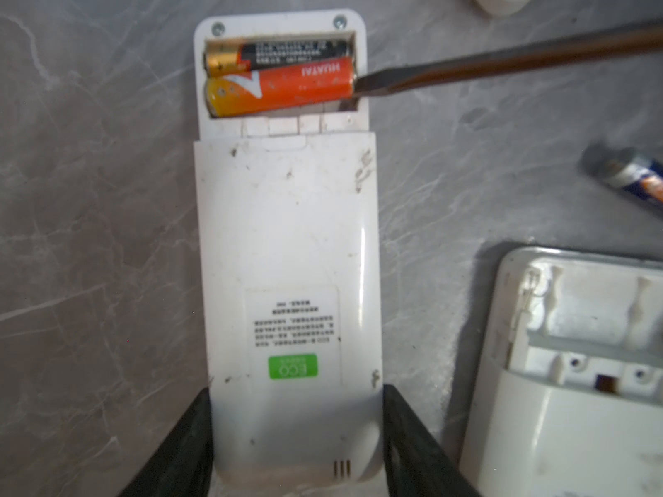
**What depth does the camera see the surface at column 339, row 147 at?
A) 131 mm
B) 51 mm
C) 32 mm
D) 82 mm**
D

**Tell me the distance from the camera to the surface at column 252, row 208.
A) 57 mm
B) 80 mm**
B

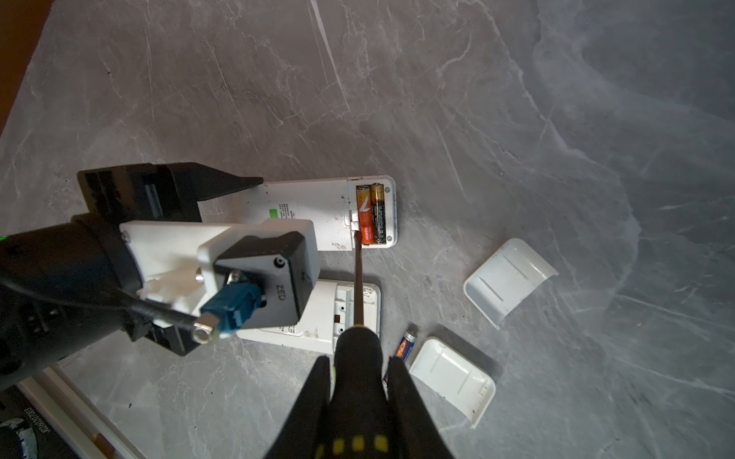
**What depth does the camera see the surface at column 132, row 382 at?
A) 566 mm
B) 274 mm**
B

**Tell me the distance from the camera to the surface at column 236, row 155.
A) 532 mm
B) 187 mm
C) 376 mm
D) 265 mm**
D

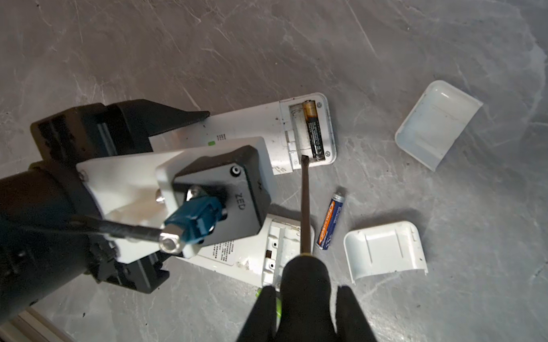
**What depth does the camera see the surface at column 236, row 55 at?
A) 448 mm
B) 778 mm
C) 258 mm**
C

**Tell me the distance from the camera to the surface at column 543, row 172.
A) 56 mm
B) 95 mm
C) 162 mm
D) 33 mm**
C

